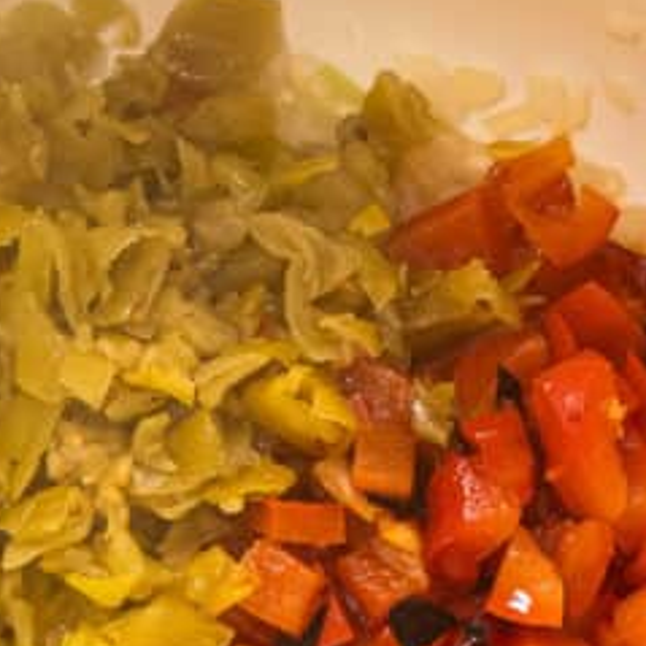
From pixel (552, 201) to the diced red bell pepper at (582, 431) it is 4.2 centimetres.
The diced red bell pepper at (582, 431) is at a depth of 56.3 centimetres.
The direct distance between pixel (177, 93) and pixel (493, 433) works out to 8.1 centimetres.
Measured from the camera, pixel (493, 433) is 56.9 centimetres away.
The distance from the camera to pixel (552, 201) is 58.2 centimetres.
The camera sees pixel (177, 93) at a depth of 60.0 centimetres.
